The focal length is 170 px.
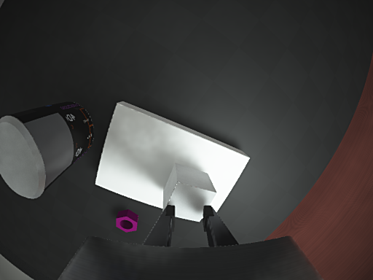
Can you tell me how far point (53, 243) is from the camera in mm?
245

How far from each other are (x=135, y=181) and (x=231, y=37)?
21.1 centimetres

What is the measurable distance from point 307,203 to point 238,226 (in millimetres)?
368

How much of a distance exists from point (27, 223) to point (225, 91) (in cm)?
48.3

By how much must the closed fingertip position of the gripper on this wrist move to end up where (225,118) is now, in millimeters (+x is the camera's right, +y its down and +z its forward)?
(45, -99, 51)

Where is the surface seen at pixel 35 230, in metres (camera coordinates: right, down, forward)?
(-0.351, 0.211, 0.231)

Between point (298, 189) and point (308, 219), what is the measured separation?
28.4 cm

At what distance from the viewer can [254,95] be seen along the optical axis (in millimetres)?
199

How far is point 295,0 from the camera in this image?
0.158 meters

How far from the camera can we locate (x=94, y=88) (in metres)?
0.175

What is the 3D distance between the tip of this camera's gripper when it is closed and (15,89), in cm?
30.7

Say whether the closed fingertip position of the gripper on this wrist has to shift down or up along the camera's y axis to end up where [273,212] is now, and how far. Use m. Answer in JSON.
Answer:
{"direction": "down", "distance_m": 0.066}

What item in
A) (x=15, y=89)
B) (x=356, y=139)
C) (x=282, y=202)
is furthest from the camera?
(x=356, y=139)

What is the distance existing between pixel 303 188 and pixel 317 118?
140 mm

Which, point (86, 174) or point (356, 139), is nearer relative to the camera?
point (86, 174)

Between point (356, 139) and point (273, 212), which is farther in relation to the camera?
point (356, 139)

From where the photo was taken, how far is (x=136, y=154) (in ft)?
0.585

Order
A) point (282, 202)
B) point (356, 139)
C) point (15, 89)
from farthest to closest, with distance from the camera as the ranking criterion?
1. point (356, 139)
2. point (282, 202)
3. point (15, 89)

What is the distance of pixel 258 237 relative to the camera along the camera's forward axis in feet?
0.942

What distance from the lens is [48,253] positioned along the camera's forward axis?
0.842 ft

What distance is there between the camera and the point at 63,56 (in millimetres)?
155

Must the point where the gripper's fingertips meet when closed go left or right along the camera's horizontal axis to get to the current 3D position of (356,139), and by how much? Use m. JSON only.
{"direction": "right", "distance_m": 0.582}

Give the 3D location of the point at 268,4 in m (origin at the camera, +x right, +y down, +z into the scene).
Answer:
(0.118, -0.192, 0.161)

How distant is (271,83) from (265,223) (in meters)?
0.254

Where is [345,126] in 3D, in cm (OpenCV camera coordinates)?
(33.5, -2.8, 23.7)

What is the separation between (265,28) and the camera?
17.2 cm
